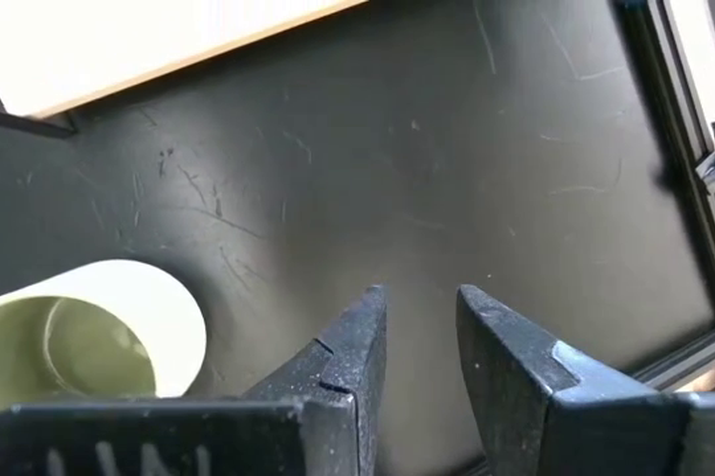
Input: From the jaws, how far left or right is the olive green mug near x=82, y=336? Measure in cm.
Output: 20.8 centimetres left.
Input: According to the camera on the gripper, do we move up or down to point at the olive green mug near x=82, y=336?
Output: Down.
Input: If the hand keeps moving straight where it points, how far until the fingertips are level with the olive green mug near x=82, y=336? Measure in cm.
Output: 13.7 centimetres.
